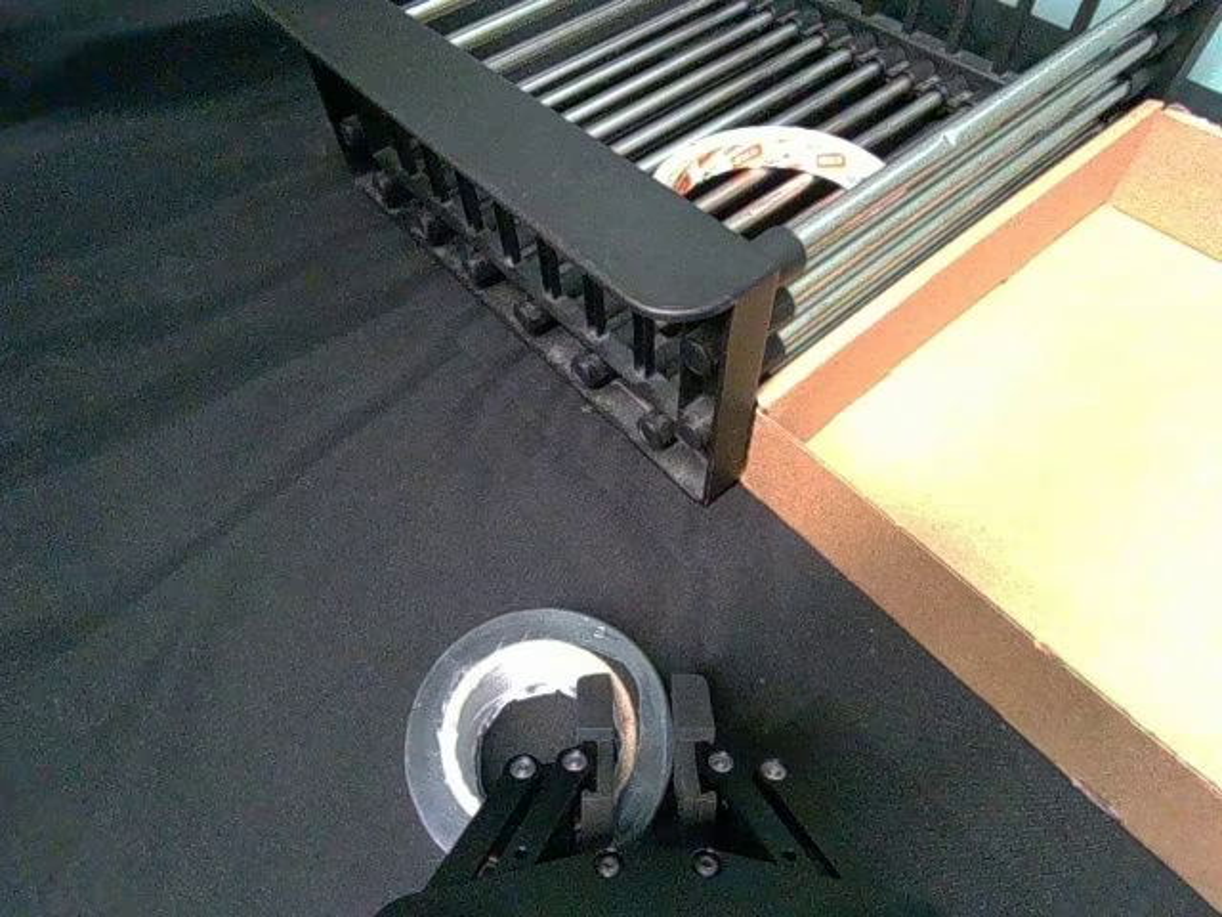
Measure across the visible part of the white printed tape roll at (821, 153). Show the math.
Physical size ~ 7.6 cm
Edge pixels: (663, 162), (872, 155)
Size in pixels = sqrt((872 - 663)**2 + (162 - 155)**2) = 209 px
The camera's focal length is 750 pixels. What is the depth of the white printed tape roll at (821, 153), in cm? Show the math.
Depth = focal length * physical size / size in pixels = 750 * 7.6 / 209 = 27.3 cm
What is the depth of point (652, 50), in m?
0.341
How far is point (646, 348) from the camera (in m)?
0.214
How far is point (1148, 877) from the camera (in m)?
0.164
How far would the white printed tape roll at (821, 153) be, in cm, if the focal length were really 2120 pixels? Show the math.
Depth = focal length * physical size / size in pixels = 2120 * 7.6 / 209 = 77.1 cm
